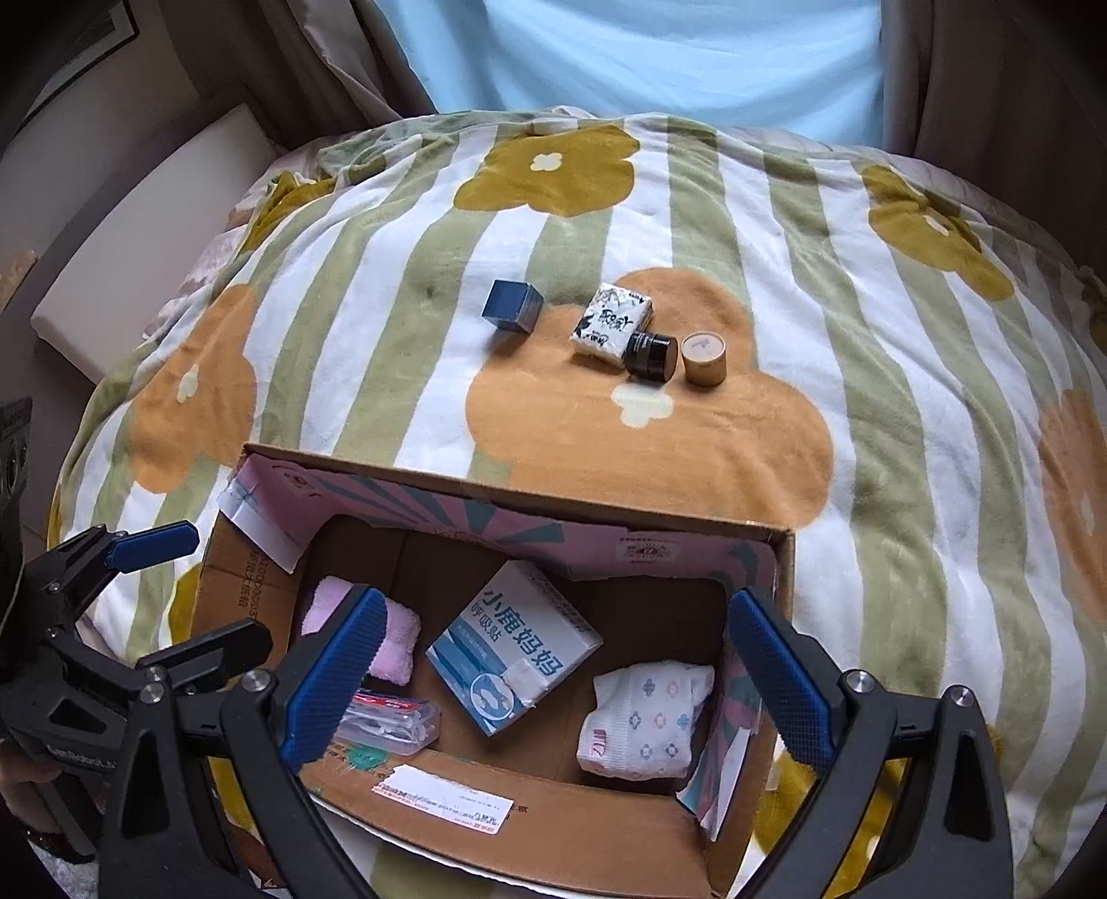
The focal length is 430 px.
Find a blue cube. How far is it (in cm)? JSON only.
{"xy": [514, 306], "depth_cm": 33.9}
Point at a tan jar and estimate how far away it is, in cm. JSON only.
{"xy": [705, 358], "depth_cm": 28.2}
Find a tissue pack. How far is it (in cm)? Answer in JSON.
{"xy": [613, 323], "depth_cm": 31.8}
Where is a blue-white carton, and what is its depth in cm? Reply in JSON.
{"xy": [512, 651], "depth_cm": 21.0}
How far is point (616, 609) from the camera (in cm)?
24.0
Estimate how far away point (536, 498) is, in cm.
17.8
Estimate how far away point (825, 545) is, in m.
0.22
